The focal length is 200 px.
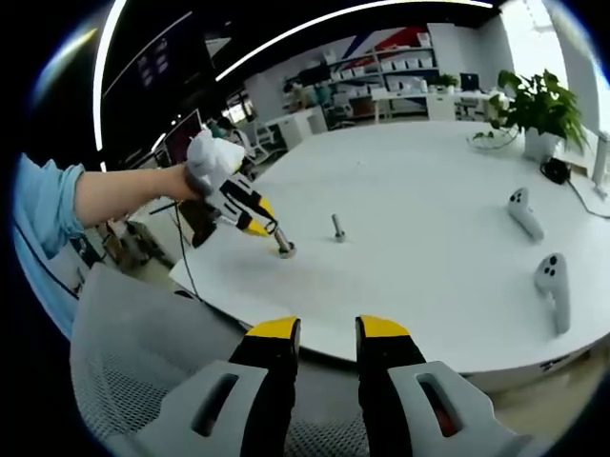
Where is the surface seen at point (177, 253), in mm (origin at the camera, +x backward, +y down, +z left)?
(-1902, 287, 1627)

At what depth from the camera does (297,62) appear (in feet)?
14.680

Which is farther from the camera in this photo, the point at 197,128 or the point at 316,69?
the point at 316,69

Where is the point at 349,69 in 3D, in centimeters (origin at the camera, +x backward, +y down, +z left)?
(-437.7, -449.0, -84.2)

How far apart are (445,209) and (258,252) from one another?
1.408 ft

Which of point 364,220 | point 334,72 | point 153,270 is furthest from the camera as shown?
point 334,72

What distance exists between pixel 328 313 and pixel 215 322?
22.8 centimetres

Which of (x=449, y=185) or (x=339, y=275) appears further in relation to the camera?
(x=449, y=185)

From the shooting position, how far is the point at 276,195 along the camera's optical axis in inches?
26.60

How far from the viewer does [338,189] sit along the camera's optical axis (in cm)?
56.7

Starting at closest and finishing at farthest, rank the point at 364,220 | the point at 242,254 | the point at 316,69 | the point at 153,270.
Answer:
the point at 364,220, the point at 242,254, the point at 153,270, the point at 316,69

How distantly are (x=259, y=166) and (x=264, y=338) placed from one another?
3.147m

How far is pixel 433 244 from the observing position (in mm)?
316

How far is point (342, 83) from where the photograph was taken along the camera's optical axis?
4701 mm

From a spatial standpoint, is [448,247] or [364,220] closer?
[448,247]

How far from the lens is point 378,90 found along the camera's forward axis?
242.5cm

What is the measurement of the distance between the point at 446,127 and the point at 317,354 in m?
1.075

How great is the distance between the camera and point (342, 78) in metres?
4.633

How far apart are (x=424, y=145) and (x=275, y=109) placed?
574.3 cm

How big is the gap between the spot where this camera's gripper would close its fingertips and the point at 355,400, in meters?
0.157

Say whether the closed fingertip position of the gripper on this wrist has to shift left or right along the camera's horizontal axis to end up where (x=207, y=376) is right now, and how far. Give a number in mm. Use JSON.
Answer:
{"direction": "left", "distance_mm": 50}

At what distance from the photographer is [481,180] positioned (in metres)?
0.397

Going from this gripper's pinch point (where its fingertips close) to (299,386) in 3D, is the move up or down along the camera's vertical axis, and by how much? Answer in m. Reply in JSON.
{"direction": "down", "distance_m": 0.150}

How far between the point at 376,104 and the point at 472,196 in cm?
300.8

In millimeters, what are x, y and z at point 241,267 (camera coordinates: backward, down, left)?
(-437, 88, 179)

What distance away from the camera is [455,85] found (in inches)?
81.39

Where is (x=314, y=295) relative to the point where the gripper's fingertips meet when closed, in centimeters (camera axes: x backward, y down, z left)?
(-19.2, 5.4, 2.0)
